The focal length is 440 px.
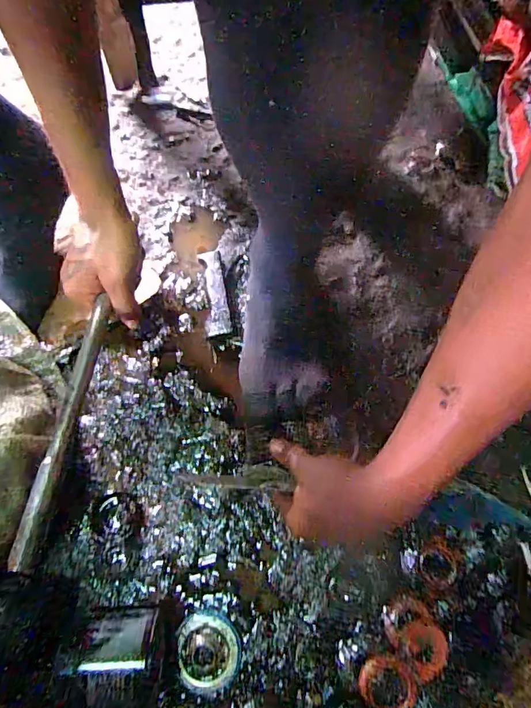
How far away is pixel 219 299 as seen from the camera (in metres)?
0.531

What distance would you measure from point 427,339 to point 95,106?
41.7 cm

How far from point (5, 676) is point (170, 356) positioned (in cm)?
32.9

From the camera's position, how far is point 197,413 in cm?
50.3

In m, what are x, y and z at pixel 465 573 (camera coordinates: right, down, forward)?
(0.200, 0.219, 0.441)

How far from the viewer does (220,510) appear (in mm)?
462

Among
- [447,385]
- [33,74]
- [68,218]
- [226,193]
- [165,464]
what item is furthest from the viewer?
[226,193]

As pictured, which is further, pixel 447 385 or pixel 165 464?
pixel 165 464

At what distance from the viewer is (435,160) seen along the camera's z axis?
601 millimetres

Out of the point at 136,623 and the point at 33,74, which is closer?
the point at 33,74

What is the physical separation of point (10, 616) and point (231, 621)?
0.655ft

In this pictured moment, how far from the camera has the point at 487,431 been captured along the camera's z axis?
10.40 inches

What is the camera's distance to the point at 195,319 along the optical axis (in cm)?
54.5

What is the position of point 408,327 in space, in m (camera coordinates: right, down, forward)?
(0.174, -0.033, 0.537)

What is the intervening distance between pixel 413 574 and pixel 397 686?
0.316 feet

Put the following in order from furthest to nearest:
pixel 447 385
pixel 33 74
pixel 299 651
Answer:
pixel 299 651
pixel 33 74
pixel 447 385

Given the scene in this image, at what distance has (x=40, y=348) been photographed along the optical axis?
20.00 inches

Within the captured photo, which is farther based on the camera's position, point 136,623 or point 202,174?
point 202,174

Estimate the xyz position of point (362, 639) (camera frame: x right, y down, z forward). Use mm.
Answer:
(92, 272, 420)

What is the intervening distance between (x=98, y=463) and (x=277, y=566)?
0.721 ft

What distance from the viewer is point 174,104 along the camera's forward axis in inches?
25.52

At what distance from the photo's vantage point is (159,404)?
505 mm
